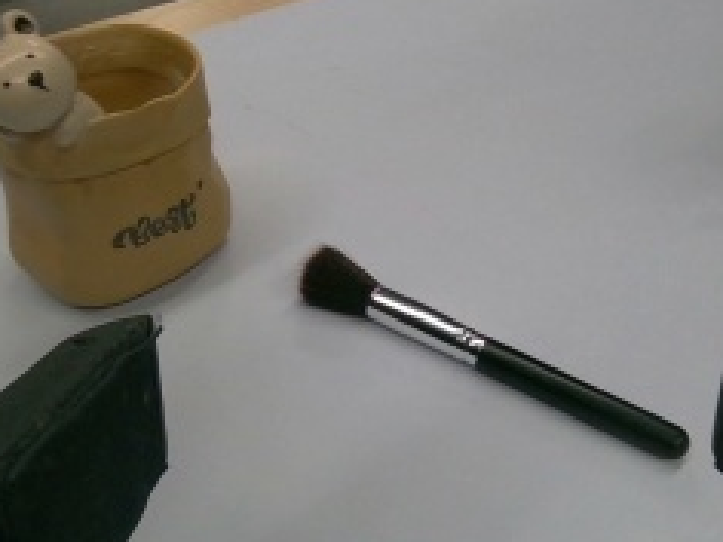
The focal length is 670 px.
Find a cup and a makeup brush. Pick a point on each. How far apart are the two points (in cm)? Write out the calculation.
Cup: pixel (111, 197), depth ≈ 22.2 cm
Makeup brush: pixel (488, 353), depth ≈ 23.4 cm
Gap across the image ≈ 13.8 cm
Depth gap = 23.4 − 22.2 = 1.2 cm
Straight-line distance = √(gap across the image² + depth gap²) = √(13.8² + 1.2²) = 13.9 cm
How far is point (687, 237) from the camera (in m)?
0.295
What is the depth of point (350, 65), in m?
0.392
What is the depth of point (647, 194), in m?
0.316
